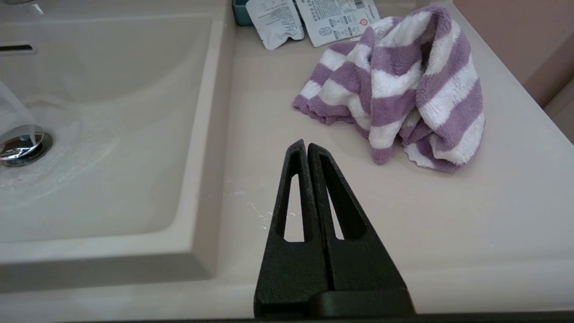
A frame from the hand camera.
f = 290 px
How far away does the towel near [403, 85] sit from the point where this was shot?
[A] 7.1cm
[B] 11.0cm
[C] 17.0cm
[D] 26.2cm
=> [D]
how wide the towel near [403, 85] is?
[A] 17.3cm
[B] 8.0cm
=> [A]
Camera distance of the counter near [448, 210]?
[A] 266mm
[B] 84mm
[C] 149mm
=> [A]
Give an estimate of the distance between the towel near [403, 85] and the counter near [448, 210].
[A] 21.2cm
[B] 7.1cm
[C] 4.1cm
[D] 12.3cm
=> [D]
